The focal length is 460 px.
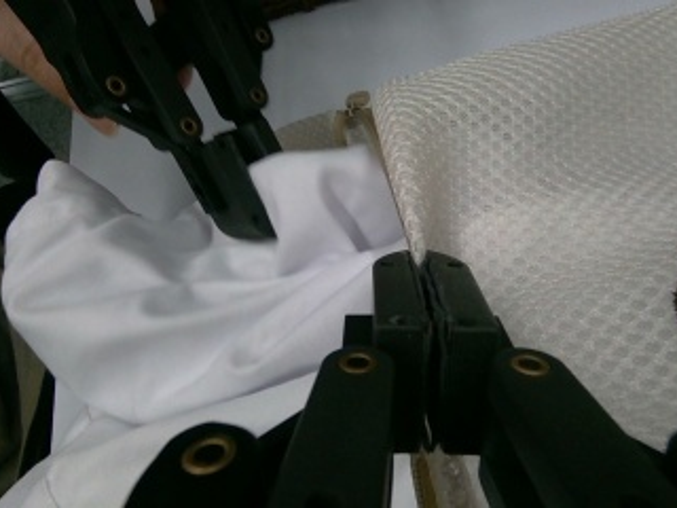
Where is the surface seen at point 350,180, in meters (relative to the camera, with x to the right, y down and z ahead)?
(0.005, -0.028, 0.180)

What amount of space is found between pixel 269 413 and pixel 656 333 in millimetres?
152

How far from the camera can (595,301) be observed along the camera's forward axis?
0.17m

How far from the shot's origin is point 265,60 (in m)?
0.29

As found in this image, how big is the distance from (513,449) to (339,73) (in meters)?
0.25

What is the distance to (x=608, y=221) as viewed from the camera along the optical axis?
189 mm

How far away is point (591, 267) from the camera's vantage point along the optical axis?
181 mm

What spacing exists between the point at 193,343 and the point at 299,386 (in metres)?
0.05

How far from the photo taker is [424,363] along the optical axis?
0.08 m

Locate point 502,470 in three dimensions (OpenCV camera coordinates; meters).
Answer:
(0.025, 0.033, 0.067)

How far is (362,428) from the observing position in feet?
0.19

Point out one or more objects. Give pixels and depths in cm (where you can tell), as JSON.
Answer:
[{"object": "mesh bag", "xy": [578, 170]}, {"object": "garment", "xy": [163, 307], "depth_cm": 19.1}]

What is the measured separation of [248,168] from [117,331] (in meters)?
0.08

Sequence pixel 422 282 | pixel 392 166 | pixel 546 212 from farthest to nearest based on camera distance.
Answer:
1. pixel 546 212
2. pixel 392 166
3. pixel 422 282

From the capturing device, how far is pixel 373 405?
6.3 centimetres

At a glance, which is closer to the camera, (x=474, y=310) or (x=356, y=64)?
(x=474, y=310)

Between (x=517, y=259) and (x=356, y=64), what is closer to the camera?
(x=517, y=259)

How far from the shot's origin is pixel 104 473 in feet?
0.64
